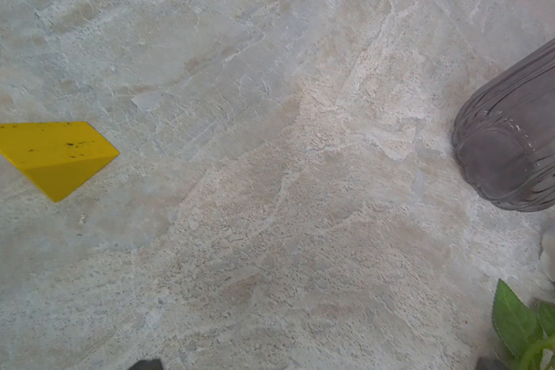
Shift the hand to face the yellow block: how much over and up or down?
1. right by 13 cm / up by 2 cm
2. left by 13 cm / up by 2 cm
3. right by 13 cm / down by 2 cm
4. left by 13 cm / down by 2 cm
2.
how far do the fingers have to go forward to get to the yellow block
1. 4 cm
2. 9 cm
2.
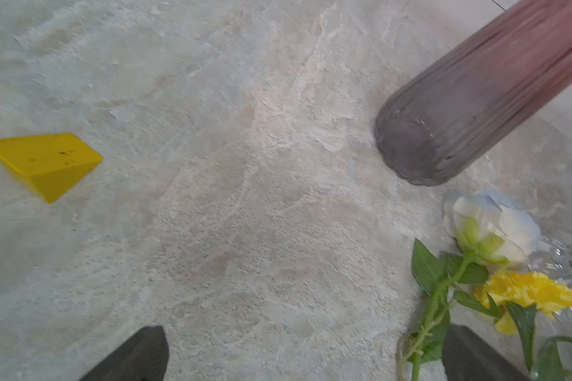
Shift the hand to face the yellow block at 48,161: how much over and up or down?
1. left by 15 cm / up by 1 cm
2. right by 15 cm / up by 1 cm
1.
how far do the fingers have to go forward to get to the yellow block at 48,161
1. 5 cm
2. 2 cm
3. 9 cm
3.
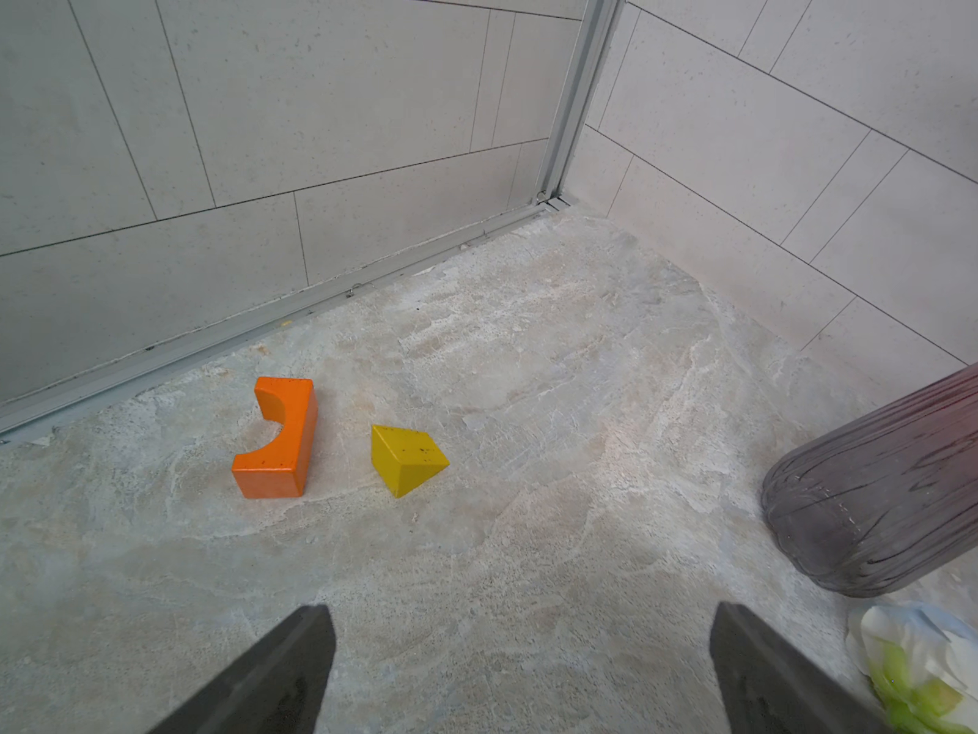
how far do the fingers have to go forward to get to the yellow block
1. 24 cm
2. 84 cm
3. 45 cm
4. 13 cm
4.
